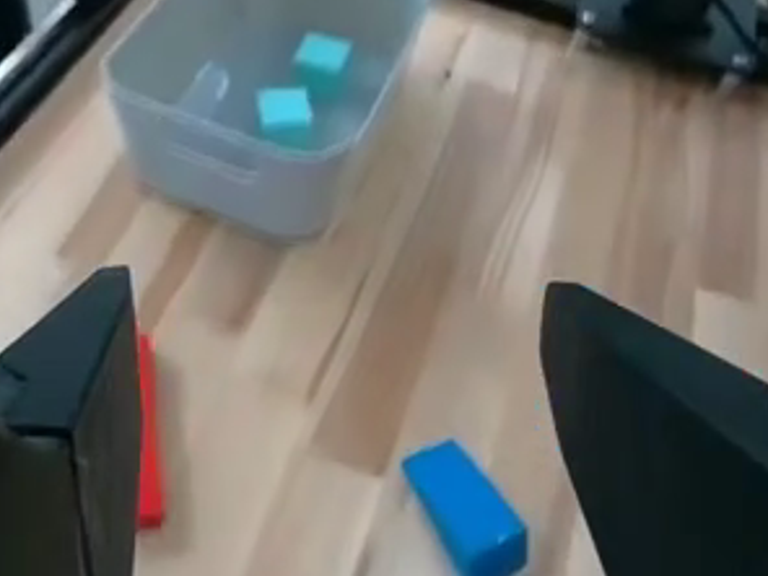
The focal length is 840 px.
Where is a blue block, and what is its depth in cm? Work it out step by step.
Pixel: (465, 509)
Opposite edges: (434, 529), (503, 493)
Apparent span = √((503 - 434)² + (529 - 493)²) = 78 px
Actual span ≈ 3.4 cm
Depth = focal length · actual span / apparent span = 840 · 3.4 / 78 = 36.6 cm
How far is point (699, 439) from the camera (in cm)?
7.2
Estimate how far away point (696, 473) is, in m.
0.072
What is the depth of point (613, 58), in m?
0.614
